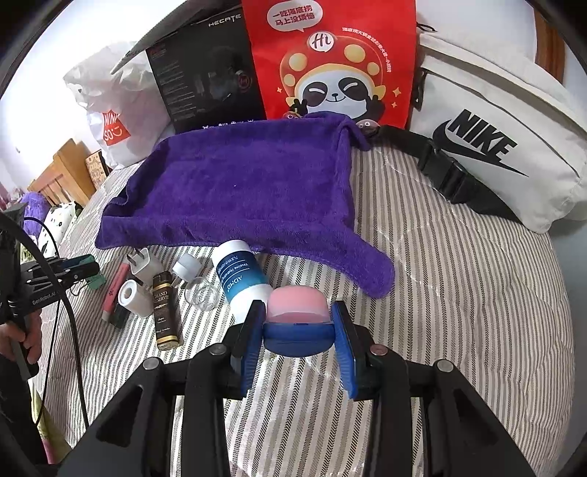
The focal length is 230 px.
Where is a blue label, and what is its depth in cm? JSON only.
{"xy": [239, 272], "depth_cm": 16.2}
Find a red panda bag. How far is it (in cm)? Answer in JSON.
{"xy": [323, 57], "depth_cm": 22.0}
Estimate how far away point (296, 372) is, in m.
0.147
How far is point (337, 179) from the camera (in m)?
0.212
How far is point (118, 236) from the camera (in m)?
0.236
